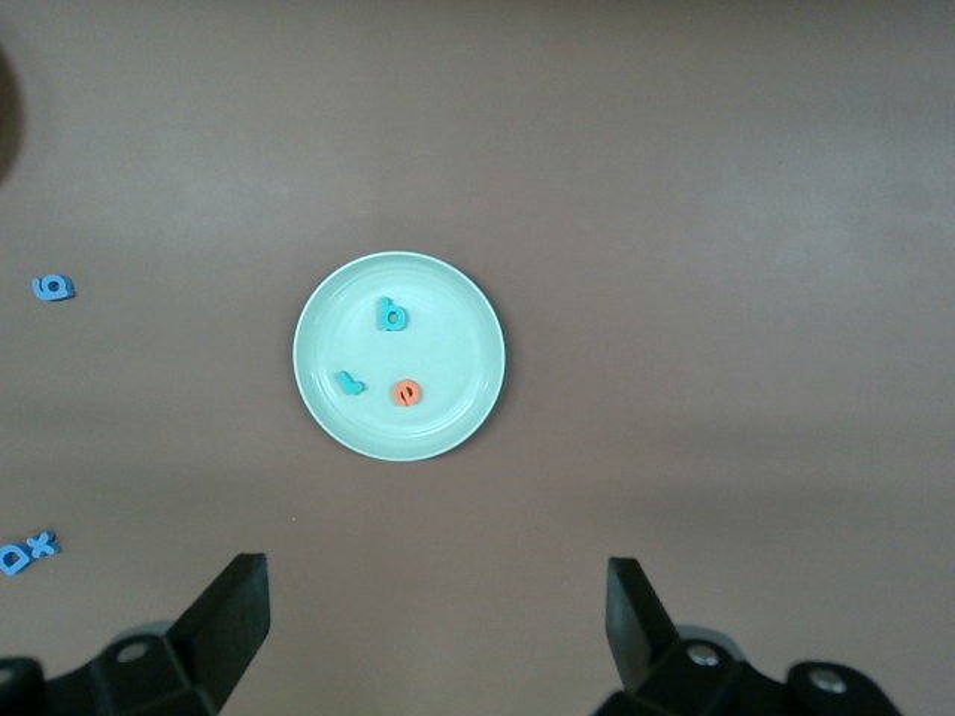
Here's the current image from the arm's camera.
I'm aiming for the blue plate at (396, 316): left or right from here? Horizontally, the blue plate is offset from the gripper to the left.
How far should I advance the hand so its fingertips are level with the blue plate? A rough figure will do. Ignoring sideways offset, the blue plate is ahead of the fingertips along the gripper's axis by 40 cm.
